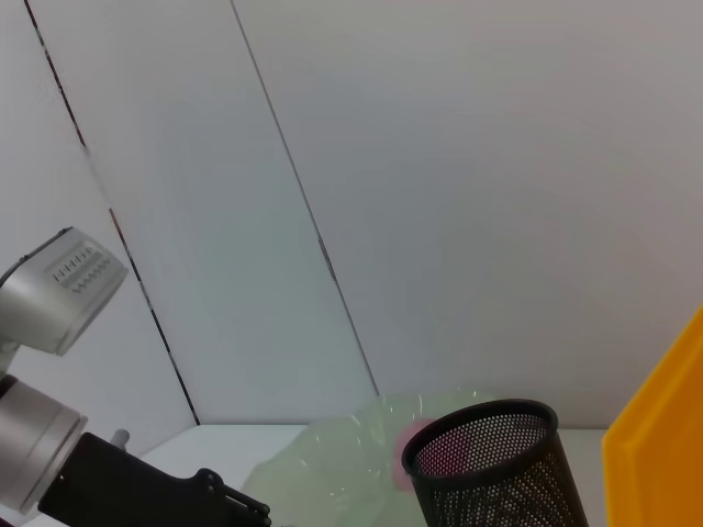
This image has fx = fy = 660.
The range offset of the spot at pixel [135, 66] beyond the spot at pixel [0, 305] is 0.441 m.
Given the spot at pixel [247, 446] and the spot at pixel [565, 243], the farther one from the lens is the spot at pixel [247, 446].
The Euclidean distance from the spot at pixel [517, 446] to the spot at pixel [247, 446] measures 0.520 m.
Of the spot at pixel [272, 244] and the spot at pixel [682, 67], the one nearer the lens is the spot at pixel [682, 67].
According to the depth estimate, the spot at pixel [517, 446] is 0.369 m from the camera.
